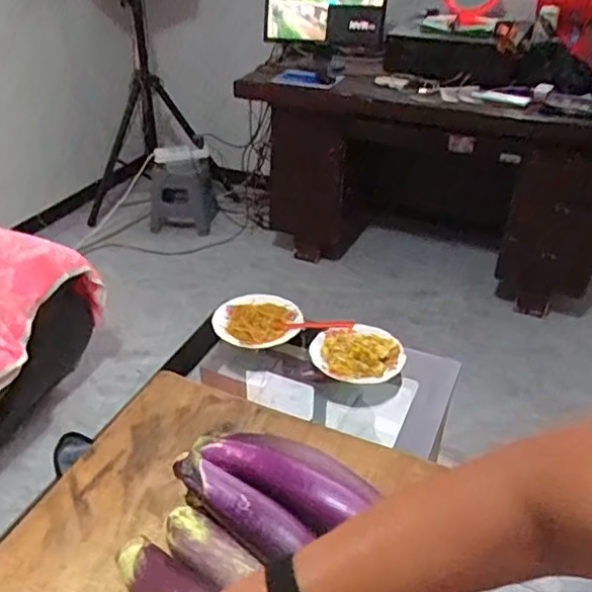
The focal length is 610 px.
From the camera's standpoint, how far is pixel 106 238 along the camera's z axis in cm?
277.0

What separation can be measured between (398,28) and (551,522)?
228.5 centimetres

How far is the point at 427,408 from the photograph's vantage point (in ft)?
4.268

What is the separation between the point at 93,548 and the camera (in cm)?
58.5

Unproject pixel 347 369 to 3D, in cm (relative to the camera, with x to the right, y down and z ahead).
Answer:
(10.6, 15.5, 127.1)

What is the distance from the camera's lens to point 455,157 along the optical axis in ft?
7.448

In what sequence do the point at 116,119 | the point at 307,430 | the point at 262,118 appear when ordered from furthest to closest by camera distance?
the point at 116,119, the point at 262,118, the point at 307,430

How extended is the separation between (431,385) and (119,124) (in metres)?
1.973

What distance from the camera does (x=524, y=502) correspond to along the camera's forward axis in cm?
34.5

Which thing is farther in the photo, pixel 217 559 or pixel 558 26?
pixel 558 26

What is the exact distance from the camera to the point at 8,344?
58.04 inches

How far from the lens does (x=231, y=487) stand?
55.0cm

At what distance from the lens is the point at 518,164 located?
87.17 inches

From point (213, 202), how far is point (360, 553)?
2.519 metres

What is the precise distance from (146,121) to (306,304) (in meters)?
1.093

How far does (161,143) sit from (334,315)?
1100 millimetres

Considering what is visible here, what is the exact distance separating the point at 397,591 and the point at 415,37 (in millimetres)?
2316

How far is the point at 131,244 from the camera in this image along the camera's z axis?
9.135 ft

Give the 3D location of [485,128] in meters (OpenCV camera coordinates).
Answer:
(0.608, -0.541, 2.033)

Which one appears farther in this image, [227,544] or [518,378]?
[518,378]

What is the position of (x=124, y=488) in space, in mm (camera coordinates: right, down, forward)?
(-185, 208, 642)

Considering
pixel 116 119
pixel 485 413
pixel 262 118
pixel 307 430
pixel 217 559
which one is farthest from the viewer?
pixel 116 119

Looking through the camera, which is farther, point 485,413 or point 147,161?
point 147,161
